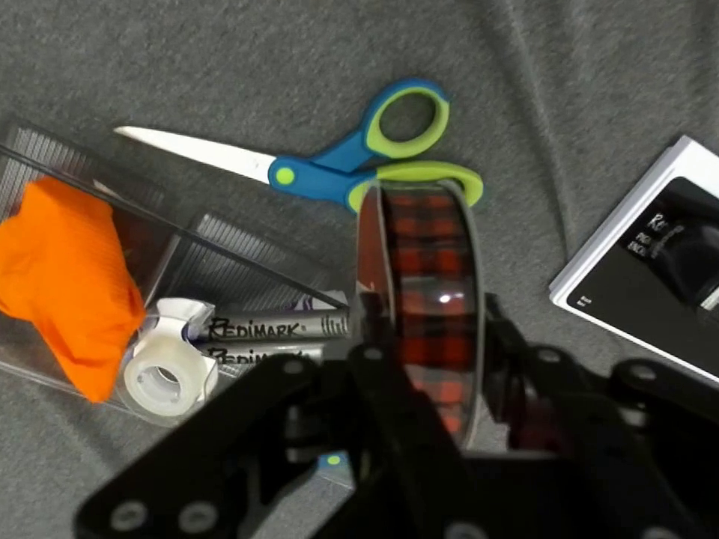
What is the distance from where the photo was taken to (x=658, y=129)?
32.4 centimetres

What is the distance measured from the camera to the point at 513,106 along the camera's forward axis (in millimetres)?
309

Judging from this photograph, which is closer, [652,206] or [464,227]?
[464,227]

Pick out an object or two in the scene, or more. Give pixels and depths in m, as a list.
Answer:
- red disc [434, 300]: 0.157 m

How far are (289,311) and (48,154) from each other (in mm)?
158

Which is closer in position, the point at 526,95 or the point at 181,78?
the point at 181,78

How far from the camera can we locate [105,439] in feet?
1.352

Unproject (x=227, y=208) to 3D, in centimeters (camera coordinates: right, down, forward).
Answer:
(-7.9, -3.6, 32.4)

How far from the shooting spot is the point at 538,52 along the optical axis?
0.294m

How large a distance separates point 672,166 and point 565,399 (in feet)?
0.908

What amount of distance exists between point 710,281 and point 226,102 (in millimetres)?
268

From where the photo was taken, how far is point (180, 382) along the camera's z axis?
31.1 centimetres

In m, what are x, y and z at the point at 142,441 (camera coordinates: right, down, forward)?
(-0.169, 0.134, 0.419)

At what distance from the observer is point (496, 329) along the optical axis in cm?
14.8

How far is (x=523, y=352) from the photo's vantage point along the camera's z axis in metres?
0.134

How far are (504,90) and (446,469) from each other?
264mm

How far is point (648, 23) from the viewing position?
29.4cm

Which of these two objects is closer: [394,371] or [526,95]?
[394,371]
